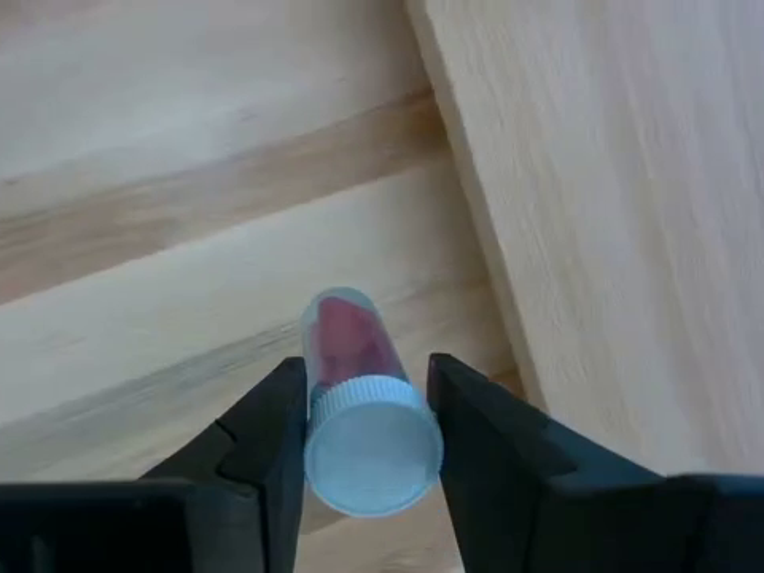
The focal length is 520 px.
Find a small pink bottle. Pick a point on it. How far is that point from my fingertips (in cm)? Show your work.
Where the fingertips would meet: at (362, 381), depth ≈ 11.0 cm
Small pink bottle: at (355, 405), depth ≈ 8.5 cm
Ahead = object depth - fingertip depth = 8.5 - 11.0 = -2.5 cm
Right of the fingertips ≈ -0.3 cm
Down from the fingertips ≈ 0.0 cm
Distance = √(ahead² + right² + down²) = √((-2.5)² + (-0.3)² + 0.0²) = 2.5 cm
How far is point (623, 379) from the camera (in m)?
0.18
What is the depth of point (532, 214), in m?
0.17
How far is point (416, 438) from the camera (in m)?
0.09
